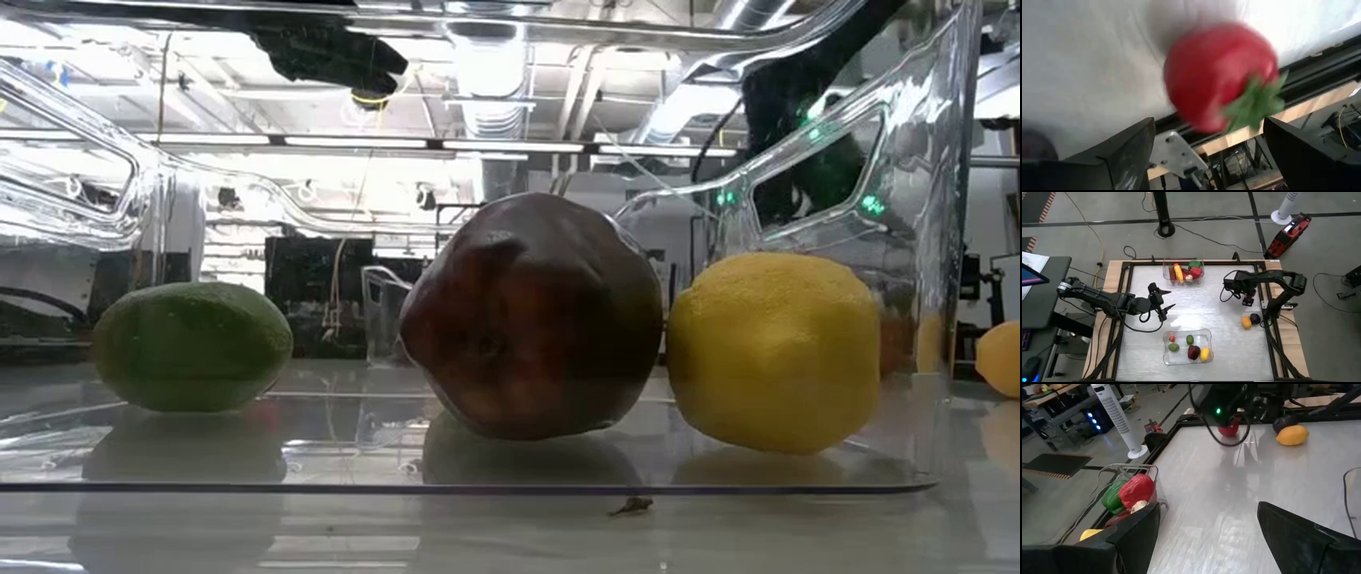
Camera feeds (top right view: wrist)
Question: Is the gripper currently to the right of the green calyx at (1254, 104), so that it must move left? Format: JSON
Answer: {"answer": false}

